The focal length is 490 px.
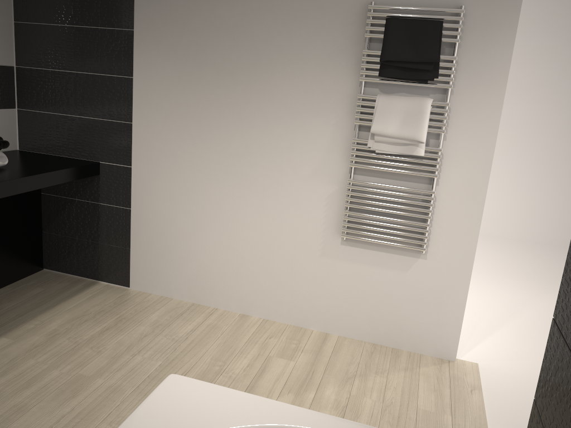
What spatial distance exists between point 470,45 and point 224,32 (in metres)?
1.34

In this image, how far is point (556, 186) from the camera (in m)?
5.21

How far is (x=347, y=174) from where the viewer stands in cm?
278

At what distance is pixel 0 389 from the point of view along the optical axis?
2239 mm

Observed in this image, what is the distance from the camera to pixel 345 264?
2891 mm

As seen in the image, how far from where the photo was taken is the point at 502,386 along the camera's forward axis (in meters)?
2.62

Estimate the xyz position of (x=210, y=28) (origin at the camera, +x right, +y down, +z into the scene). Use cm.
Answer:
(-43, -97, 284)

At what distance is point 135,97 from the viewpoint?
10.1 feet

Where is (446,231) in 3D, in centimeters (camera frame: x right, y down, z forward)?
(87, 18, 269)

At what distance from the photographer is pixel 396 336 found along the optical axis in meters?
2.89

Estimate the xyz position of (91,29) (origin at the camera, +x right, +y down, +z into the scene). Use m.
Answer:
(-1.20, -1.04, 3.06)

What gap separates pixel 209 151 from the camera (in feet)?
9.83

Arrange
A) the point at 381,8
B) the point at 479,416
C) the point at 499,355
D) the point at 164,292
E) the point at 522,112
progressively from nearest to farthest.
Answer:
1. the point at 479,416
2. the point at 381,8
3. the point at 499,355
4. the point at 164,292
5. the point at 522,112

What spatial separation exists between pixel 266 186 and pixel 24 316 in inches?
63.2

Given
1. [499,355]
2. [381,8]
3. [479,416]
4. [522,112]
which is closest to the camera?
[479,416]

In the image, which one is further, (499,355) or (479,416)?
(499,355)

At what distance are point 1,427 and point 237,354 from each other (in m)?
1.13

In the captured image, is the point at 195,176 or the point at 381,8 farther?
the point at 195,176

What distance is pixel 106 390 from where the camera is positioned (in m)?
2.29

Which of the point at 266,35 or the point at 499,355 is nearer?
the point at 266,35

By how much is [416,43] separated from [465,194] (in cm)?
83

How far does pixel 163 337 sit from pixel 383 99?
70.3 inches

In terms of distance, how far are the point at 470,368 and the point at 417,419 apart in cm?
64
